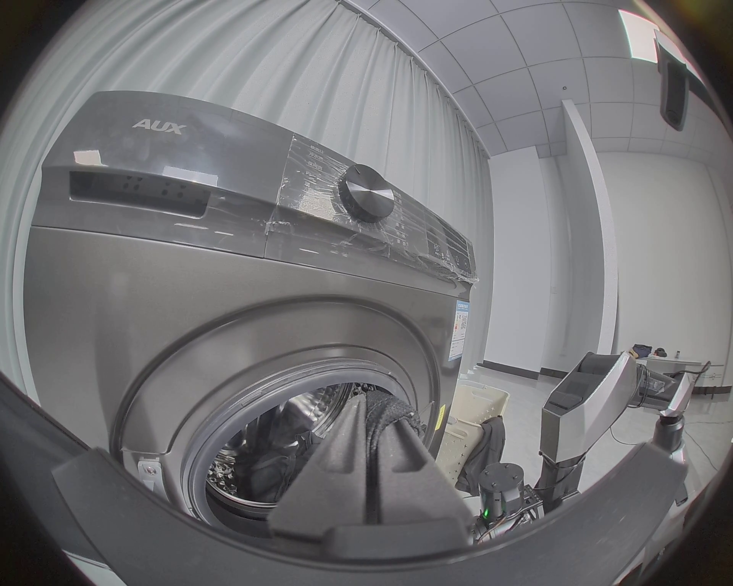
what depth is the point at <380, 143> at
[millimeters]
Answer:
926 millimeters
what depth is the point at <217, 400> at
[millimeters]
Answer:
124 millimeters
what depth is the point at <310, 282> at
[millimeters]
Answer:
159 millimeters
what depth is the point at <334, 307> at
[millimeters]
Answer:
188 millimeters
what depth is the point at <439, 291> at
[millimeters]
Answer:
285 millimeters
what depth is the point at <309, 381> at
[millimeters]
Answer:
169 millimeters
